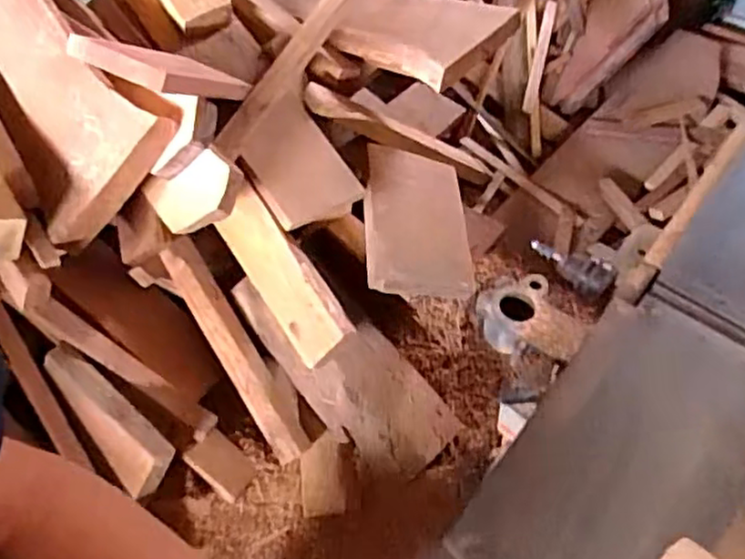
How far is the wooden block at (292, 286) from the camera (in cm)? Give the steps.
Edges: (235, 201), (333, 349)
Actual size ≈ 33.5 cm
Size in pixels = √((333 − 235)² + (349 − 201)²) = 178 px
Focal length ≈ 680 px
Depth = focal length × actual size ÷ size in pixels = 680 × 33.5 ÷ 178 = 128.0 cm
